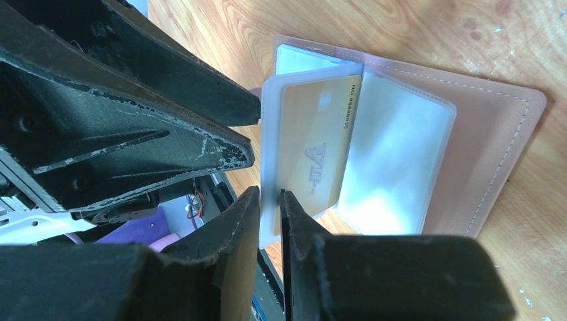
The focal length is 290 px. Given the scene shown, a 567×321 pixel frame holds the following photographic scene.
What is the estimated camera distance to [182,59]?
13.0 cm

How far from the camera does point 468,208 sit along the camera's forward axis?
126 millimetres

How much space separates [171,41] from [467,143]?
0.454 feet

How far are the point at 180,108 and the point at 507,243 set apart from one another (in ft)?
0.472

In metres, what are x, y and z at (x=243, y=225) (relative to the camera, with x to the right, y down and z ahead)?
(-0.013, 0.023, 0.098)

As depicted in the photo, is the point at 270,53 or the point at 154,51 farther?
the point at 270,53

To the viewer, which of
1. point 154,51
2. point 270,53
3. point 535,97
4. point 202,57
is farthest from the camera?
point 202,57

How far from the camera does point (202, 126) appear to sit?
109mm

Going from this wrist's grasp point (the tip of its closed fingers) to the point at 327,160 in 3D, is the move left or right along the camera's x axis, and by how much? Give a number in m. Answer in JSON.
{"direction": "right", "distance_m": 0.032}

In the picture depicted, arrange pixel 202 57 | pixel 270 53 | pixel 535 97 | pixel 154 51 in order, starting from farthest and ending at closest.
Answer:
pixel 202 57, pixel 270 53, pixel 154 51, pixel 535 97

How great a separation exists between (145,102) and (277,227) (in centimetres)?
9.1

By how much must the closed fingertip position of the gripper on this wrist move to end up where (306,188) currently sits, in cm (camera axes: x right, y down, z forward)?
(2.0, -0.2, 1.1)

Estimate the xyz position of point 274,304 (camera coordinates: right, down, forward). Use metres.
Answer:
(-0.007, 0.169, 0.330)

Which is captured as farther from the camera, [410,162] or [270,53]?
[270,53]

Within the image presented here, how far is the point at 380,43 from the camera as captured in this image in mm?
144

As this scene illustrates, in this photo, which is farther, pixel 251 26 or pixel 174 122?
pixel 251 26

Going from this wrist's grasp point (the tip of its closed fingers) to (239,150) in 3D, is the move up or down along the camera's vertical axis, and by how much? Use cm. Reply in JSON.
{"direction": "up", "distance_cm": 2.2}

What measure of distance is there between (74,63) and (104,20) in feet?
0.134

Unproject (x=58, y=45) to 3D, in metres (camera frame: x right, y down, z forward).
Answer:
(-0.071, -0.037, 0.091)

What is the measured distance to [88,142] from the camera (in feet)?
0.362

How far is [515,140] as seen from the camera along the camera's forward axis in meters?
0.105

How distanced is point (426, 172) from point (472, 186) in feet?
0.063

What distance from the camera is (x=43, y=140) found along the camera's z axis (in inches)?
4.15

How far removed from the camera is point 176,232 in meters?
0.675

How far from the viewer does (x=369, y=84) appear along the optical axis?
0.147 m

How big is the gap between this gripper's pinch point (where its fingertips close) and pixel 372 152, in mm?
60
